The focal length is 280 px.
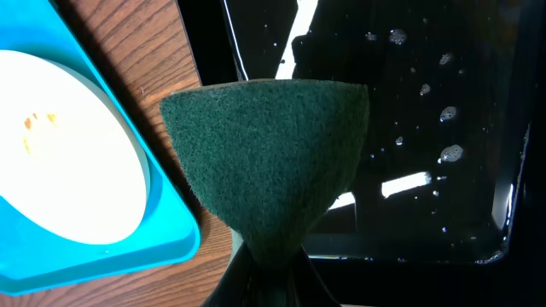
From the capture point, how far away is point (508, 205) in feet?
0.608

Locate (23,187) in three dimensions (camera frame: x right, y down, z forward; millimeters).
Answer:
(-256, 36, 284)

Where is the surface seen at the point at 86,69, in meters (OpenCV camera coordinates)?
(-0.147, -0.066, 0.220)

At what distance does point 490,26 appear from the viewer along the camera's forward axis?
0.146 m

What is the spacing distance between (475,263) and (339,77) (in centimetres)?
17.8

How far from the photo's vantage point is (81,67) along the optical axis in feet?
0.722

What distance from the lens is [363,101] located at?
0.257 feet

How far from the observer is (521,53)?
0.148 meters

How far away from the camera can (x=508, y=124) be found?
16.5 centimetres

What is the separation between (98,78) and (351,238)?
0.234 metres

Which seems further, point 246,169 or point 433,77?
point 433,77

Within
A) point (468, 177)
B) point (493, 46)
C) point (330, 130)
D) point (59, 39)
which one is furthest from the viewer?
point (59, 39)

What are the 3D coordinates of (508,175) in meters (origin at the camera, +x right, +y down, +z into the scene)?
(0.154, 0.015, 0.178)

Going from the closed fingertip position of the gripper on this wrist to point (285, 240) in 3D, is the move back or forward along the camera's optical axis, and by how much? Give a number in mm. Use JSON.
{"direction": "back", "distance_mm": 21}

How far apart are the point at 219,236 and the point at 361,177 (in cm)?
14.9

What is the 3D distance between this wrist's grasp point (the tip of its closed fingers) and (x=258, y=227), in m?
0.026

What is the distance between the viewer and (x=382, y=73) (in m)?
0.169

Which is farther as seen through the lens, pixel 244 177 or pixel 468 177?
pixel 468 177

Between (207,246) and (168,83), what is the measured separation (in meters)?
0.164

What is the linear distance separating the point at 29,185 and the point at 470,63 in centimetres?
39.6

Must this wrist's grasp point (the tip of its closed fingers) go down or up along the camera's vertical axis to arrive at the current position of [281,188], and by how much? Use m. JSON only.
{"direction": "up", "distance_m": 0.026}

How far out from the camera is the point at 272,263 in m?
0.074

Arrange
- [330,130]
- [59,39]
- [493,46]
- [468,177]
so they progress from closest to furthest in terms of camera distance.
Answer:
[330,130], [493,46], [468,177], [59,39]

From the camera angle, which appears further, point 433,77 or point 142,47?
point 142,47

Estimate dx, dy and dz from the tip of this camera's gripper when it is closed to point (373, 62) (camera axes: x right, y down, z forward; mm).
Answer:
(63, -89, 73)

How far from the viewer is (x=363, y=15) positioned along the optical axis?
0.158 m

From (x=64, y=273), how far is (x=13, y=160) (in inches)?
6.89
